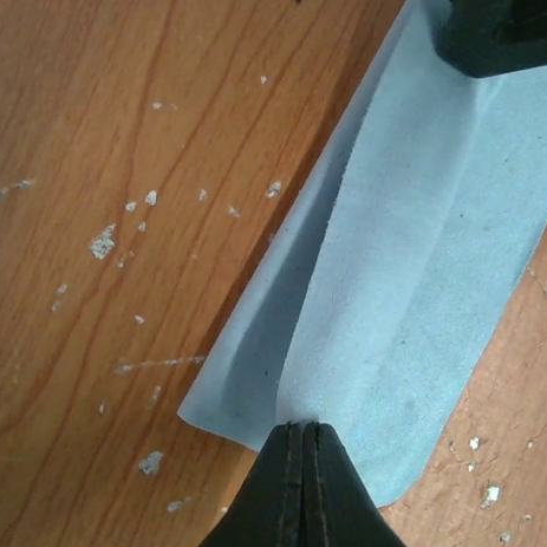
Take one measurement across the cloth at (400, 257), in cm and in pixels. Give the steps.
Physical size ~ 6.6 cm
Opposite edges: (295, 199), (502, 313)
Size in pixels = sqrt((502 - 295)**2 + (313 - 199)**2) = 236 px
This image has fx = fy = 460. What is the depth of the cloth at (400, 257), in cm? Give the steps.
Depth = focal length * physical size / size in pixels = 460 * 6.6 / 236 = 12.9 cm
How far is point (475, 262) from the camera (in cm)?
12.8
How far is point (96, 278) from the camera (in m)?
0.12
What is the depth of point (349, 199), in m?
0.12
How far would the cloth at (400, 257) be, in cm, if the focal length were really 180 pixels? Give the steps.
Depth = focal length * physical size / size in pixels = 180 * 6.6 / 236 = 5.0 cm
